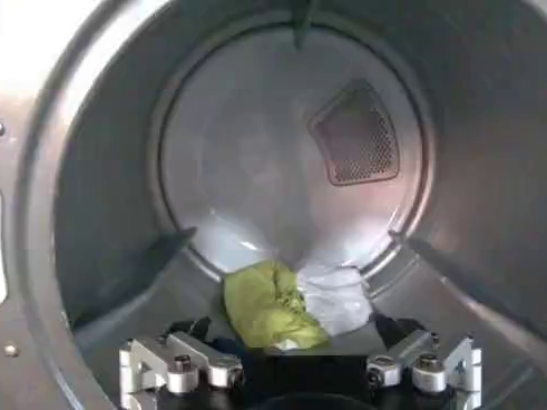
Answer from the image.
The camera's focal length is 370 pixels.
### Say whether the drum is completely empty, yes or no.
No, it isn't empty.

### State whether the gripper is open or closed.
It looks open.

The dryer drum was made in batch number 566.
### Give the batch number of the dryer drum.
Batch 566.

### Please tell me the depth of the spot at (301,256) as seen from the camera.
Roughly 8.3 cm.

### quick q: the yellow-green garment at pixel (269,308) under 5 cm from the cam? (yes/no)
No.

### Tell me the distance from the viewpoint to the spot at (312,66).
Roughly 7.6 cm.

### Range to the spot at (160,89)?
Roughly 7.1 cm.

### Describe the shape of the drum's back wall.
The back wall of the drum is round.

